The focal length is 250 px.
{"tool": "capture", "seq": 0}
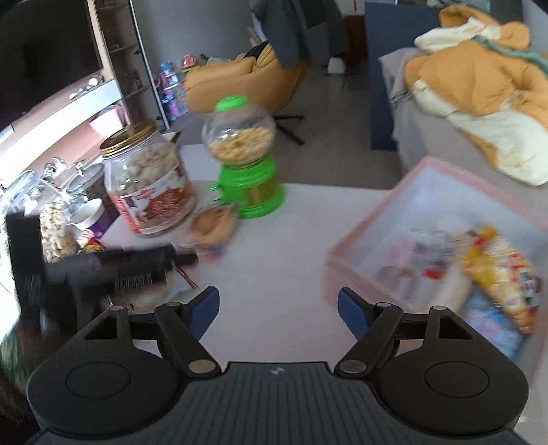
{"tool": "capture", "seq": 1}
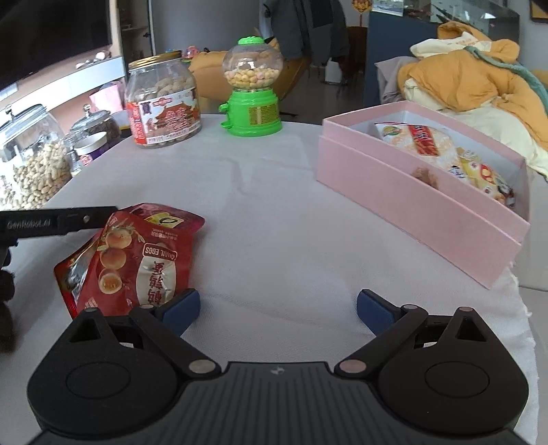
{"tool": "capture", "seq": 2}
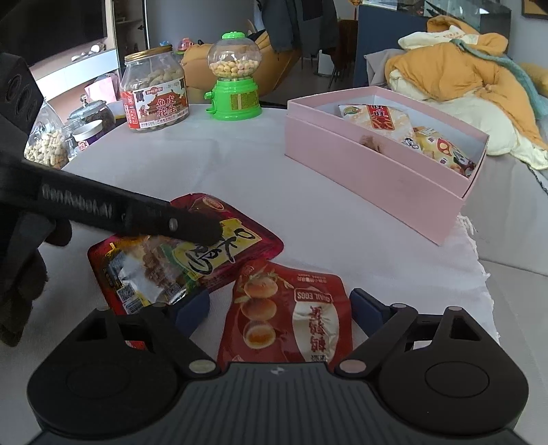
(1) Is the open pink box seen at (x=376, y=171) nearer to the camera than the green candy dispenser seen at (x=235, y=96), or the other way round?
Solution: The open pink box.
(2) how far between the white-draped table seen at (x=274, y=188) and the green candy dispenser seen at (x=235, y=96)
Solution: Around 21.7 cm.
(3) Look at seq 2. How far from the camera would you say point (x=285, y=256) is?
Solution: Around 18.4 cm.
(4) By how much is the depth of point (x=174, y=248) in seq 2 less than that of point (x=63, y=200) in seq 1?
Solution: 9.0 cm.
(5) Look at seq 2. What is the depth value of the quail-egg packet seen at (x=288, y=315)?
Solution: Around 11.9 cm.
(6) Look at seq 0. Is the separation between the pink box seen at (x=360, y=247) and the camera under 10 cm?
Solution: No.
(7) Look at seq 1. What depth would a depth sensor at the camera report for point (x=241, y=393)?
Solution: Around 4.6 cm.
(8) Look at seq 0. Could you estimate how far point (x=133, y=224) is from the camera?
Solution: Around 31.8 cm.
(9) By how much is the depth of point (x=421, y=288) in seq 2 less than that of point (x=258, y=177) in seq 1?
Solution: 10.3 cm.
